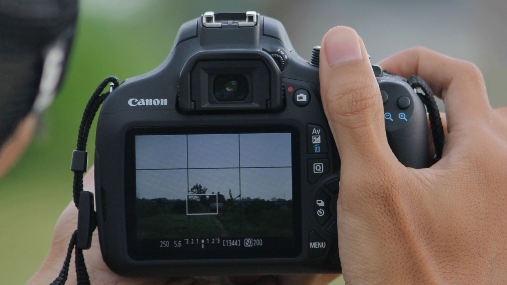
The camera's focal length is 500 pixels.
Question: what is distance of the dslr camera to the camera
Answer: 19.5 cm

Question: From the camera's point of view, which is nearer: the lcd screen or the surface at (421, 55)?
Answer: the lcd screen

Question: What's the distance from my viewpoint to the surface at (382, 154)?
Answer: 18.1 cm

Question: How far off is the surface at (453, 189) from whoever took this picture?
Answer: 18.7 cm

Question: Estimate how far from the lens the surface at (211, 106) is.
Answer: 19.6 cm

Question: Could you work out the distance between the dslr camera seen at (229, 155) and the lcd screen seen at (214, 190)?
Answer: 1.4 cm

